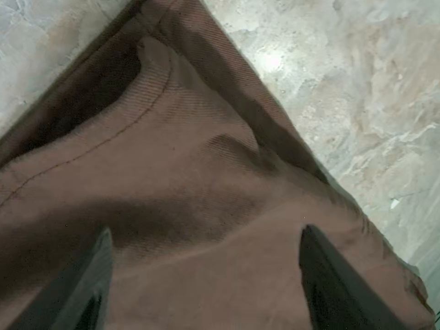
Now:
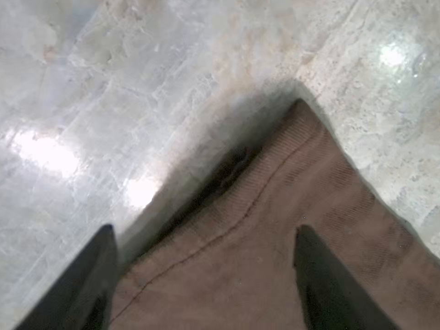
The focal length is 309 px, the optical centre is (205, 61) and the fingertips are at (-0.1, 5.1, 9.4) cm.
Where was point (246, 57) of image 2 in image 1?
out of view
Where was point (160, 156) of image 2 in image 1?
out of view
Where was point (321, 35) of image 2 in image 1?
out of view
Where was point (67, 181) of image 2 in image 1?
out of view
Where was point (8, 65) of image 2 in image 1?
out of view
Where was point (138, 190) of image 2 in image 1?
[41, 14]
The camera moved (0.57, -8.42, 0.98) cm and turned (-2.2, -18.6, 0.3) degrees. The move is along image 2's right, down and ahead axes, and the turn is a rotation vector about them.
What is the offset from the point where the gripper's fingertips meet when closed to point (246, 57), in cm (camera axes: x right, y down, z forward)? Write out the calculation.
Same point in image 1: out of view, so can't triangulate
Depth by eye ≈ 13.8 cm
Right of the camera = (x - centre x) × depth / focal length = (246 - 205) × 13.8 / 309 = 1.8 cm
Down from the camera = (y - centre y) × depth / focal length = (57 - 61) × 13.8 / 309 = -0.2 cm
Offset = (right, down, depth) - fingertips = (1.8, -0.2, 13.8) - (-0.1, 5.1, 9.4) = (1.9, -5.3, 4.4) cm
Is that point where the fingertips would close? no
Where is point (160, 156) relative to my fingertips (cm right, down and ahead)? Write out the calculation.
Same point in image 1: out of view, so can't triangulate
Depth by eye ≈ 14.5 cm
Right of the camera ≈ -2.1 cm
Down from the camera ≈ 4.1 cm
Offset = (right, down, depth) - fingertips = (-2.1, 4.1, 14.5) - (-0.1, 5.1, 9.4) = (-2.0, -1.0, 5.1) cm
Is that point where the fingertips would close? no
